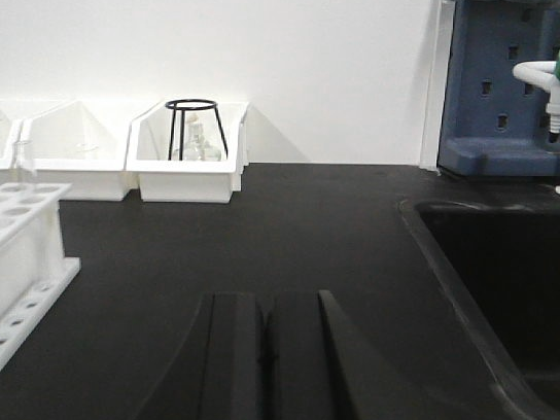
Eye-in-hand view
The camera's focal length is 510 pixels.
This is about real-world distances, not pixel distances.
Between the point at (x=287, y=71) and the point at (x=389, y=84), the distance is 179 mm.
Seen from the camera, the sunken black sink at (x=511, y=272) lies at a depth of 762 mm.
In this image, the depth of the blue pegboard at (x=495, y=76) is roughly 852 mm.
The front-to-back separation from the point at (x=230, y=374) back to the point at (x=273, y=168) is 819 mm.
The distance between the lens and the point at (x=389, y=84) is 892 mm.
Comparing the point at (x=24, y=373) with the point at (x=325, y=212), the nearer to the camera is the point at (x=24, y=373).
As far as I can tell, the point at (x=352, y=185) is 822 mm from the camera.
Relative to the camera, the point at (x=287, y=71) sits at a depth of 886 mm.
